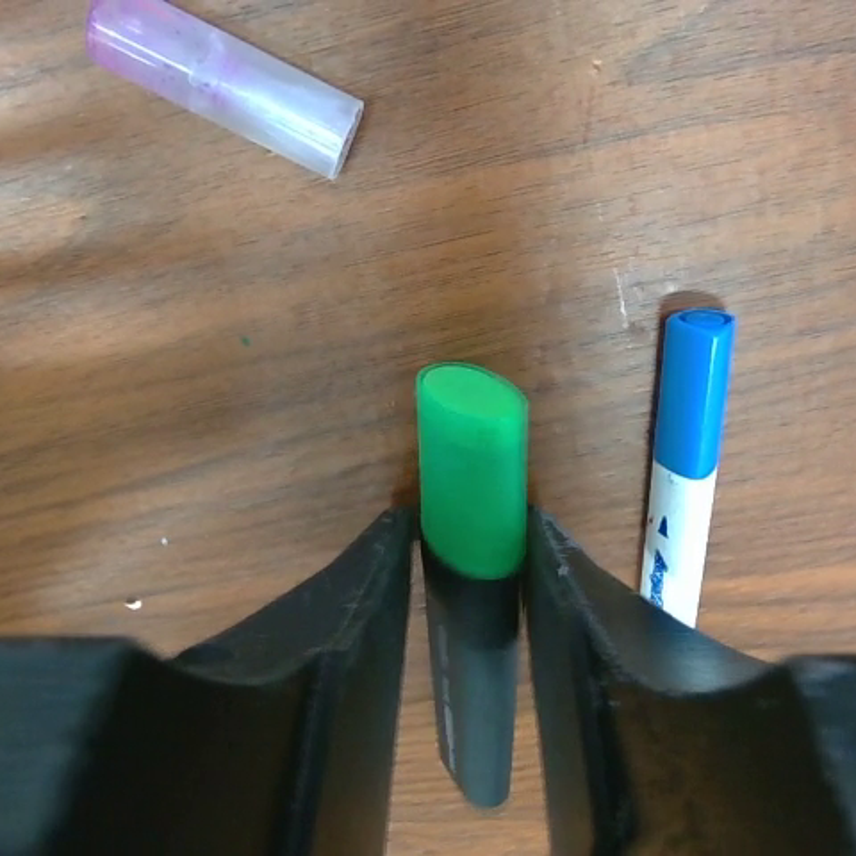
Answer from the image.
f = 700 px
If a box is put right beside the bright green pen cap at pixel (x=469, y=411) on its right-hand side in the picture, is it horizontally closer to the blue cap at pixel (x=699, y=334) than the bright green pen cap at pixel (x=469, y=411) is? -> yes
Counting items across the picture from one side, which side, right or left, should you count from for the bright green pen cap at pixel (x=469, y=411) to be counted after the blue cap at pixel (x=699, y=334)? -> right
